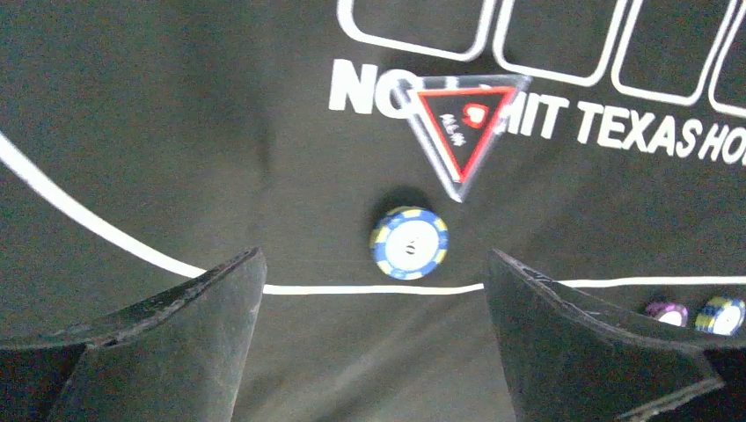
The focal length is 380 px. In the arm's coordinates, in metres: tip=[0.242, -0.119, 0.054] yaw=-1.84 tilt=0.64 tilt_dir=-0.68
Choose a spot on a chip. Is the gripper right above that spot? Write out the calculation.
Chip: at (410, 233)
Spot straight below the gripper: (343, 219)
Gap right in the picture ≈ 0.033 m
Gap up in the picture ≈ -0.007 m
Picture right, in the arm's axes = (cos(yaw), sin(yaw)) = (cos(-1.84), sin(-1.84)) = (-0.266, -0.964)
Picture up, in the arm's axes = (-sin(yaw), cos(yaw)) = (0.964, -0.266)
Move = gap right · picture right + gap up · picture up = 0.033 · (-0.266, -0.964) + (-0.007) · (0.964, -0.266) = (-0.016, -0.030) m
Target = tip + move = (0.242, -0.119) + (-0.016, -0.030) = (0.226, -0.149) m
Distance to move = √((-0.016)² + (-0.030)²) = 0.034 m
Lined up (within 0.02 m)? 0.034 ≥ 0.02, so no
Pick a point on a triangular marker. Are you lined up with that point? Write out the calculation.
Triangular marker: at (457, 116)
Spot straight below the gripper: (343, 219)
Gap right in the picture ≈ 0.054 m
Gap up in the picture ≈ 0.051 m
Picture right, in the arm's axes = (cos(yaw), sin(yaw)) = (cos(-1.84), sin(-1.84)) = (-0.266, -0.964)
Picture up, in the arm's axes = (-sin(yaw), cos(yaw)) = (0.964, -0.266)
Move = gap right · picture right + gap up · picture up = 0.054 · (-0.266, -0.964) + 0.051 · (0.964, -0.266) = (0.035, -0.066) m
Target = tip + move = (0.242, -0.119) + (0.035, -0.066) = (0.277, -0.185) m
Distance to move = √(0.035² + (-0.066)²) = 0.075 m
Lined up (within 0.02 m)? 0.075 ≥ 0.02, so no
